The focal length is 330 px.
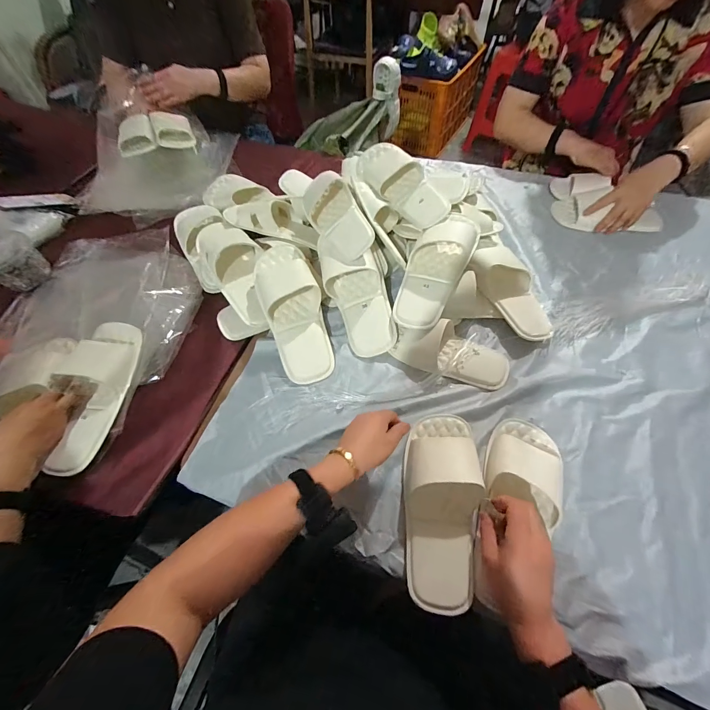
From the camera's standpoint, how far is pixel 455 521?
17.88 inches

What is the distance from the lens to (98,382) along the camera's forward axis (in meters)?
0.575

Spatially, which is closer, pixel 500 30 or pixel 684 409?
pixel 684 409

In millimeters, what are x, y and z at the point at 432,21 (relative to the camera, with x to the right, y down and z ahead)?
(477, -2046, 2030)

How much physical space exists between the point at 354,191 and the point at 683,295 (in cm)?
66.6

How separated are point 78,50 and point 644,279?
2752 mm

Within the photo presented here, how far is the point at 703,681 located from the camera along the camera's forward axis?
0.367 meters

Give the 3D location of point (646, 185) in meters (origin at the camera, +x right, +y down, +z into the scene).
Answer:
(0.611, -0.355, 0.694)

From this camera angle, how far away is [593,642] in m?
0.394

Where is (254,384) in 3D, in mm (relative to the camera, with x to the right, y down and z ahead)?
(-178, 52, 587)

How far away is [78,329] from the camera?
2.140 ft

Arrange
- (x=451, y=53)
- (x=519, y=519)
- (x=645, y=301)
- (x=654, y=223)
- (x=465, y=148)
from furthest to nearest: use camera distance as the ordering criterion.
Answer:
(x=465, y=148) > (x=451, y=53) > (x=654, y=223) > (x=645, y=301) > (x=519, y=519)

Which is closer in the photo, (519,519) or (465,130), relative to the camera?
(519,519)

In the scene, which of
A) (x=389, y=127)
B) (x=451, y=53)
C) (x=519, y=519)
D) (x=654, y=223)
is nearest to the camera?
(x=519, y=519)

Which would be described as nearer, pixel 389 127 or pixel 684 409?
pixel 684 409

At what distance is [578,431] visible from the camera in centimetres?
51.8

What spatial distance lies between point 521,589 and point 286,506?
26.6cm

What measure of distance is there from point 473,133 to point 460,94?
0.738ft

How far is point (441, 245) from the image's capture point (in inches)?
24.84

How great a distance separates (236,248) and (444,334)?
1.491ft

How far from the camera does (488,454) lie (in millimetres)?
501

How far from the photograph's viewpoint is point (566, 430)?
520 mm

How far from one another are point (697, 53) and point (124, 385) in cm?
134.7
